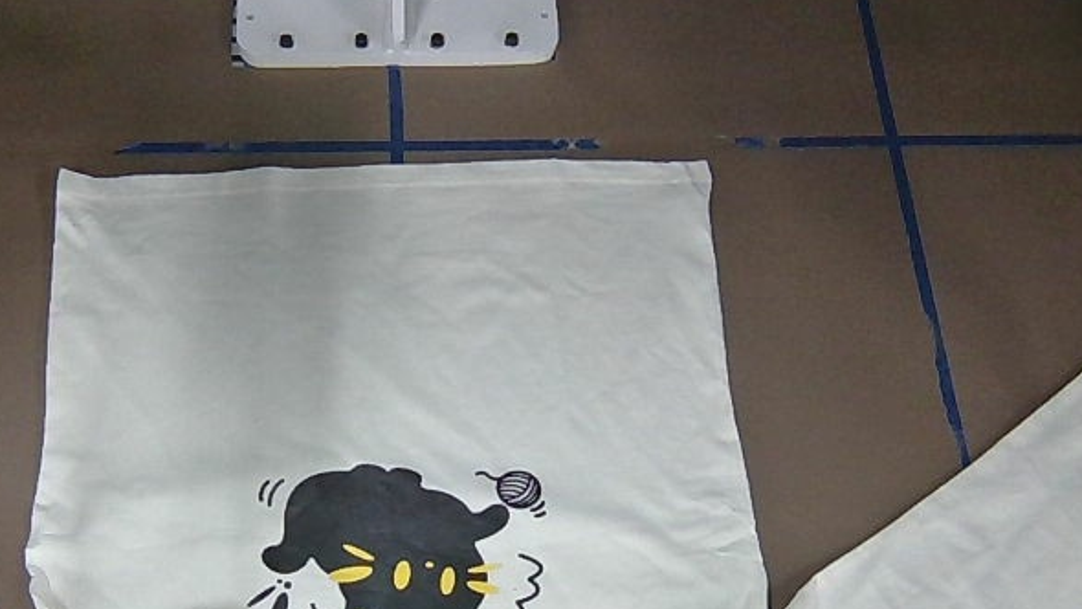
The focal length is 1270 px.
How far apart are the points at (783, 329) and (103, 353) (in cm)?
49.8
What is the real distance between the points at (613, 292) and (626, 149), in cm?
14.0
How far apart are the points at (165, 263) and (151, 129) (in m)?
0.129
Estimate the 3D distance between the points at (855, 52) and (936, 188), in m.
0.145
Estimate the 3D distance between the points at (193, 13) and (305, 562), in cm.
49.7
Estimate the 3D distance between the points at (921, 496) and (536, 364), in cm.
28.7
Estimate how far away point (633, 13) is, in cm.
106.8
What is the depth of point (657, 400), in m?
0.914
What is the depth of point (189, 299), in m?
0.925
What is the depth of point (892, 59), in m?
1.062
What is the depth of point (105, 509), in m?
0.849
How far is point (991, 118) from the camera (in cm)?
103.9
